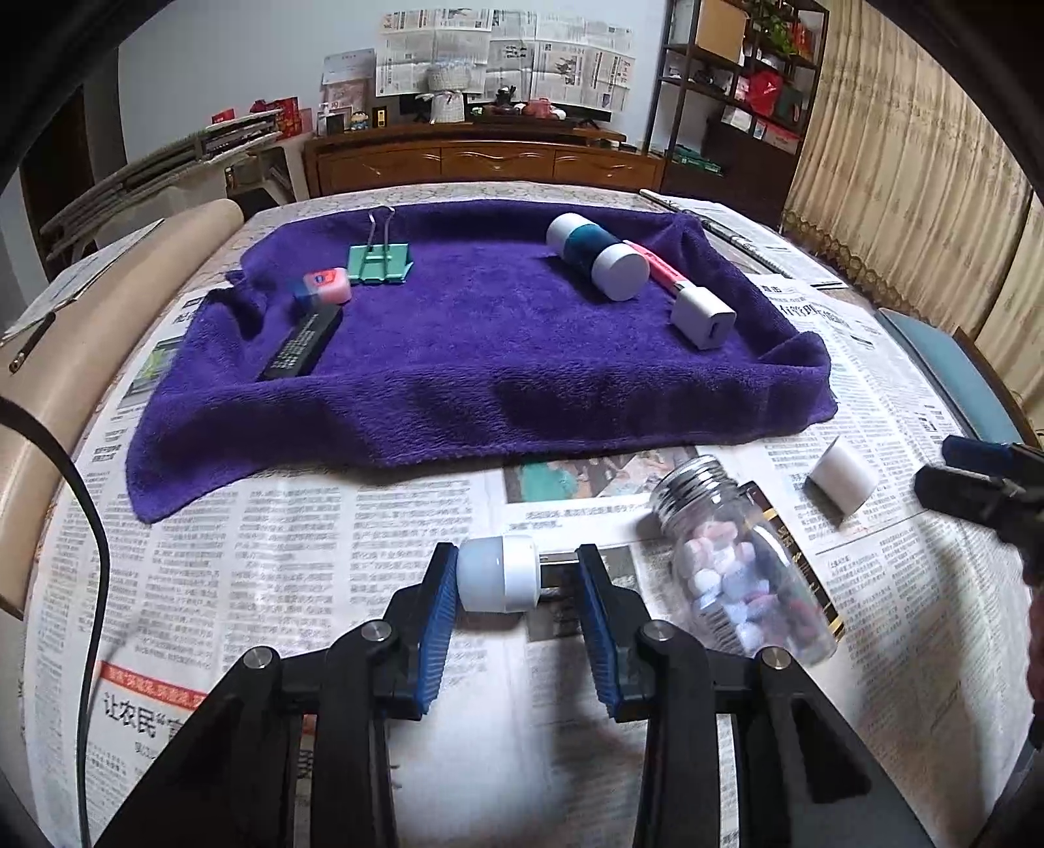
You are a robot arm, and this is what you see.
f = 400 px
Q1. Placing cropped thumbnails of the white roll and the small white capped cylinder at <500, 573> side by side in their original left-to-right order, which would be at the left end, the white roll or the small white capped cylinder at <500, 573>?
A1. the small white capped cylinder

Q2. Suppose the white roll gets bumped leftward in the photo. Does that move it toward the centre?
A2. yes

